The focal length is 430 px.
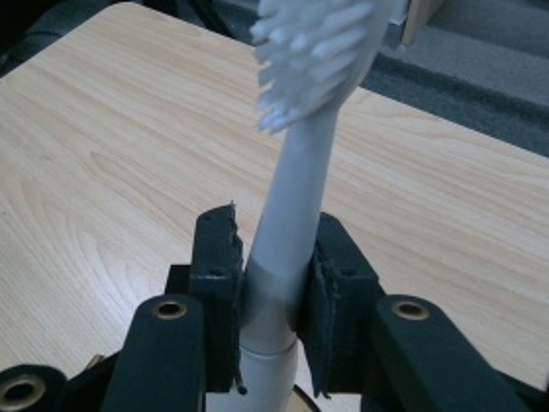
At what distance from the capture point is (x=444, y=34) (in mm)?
1382

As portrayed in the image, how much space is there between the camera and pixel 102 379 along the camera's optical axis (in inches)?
2.51

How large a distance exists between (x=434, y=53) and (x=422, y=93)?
0.174 m

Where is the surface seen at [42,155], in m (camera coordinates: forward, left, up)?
(0.328, 0.189, 0.041)

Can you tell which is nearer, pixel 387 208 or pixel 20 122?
pixel 387 208

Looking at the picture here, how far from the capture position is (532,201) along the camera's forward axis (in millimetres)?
298

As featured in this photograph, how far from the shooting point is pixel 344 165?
31.8 centimetres

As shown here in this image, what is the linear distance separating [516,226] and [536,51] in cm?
127.8

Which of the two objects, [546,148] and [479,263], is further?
[546,148]

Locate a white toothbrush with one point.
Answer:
[299, 177]

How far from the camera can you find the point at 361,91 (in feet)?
1.193

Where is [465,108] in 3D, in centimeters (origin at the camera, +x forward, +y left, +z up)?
(120.2, -50.4, 25.8)

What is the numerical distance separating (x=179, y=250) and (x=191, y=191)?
4.9 centimetres

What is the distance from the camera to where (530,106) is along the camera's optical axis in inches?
47.11

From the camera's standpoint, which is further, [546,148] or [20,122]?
[546,148]

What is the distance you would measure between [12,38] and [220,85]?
130.2 centimetres

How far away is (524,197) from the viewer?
300 mm

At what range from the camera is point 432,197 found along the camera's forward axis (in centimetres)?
30.0
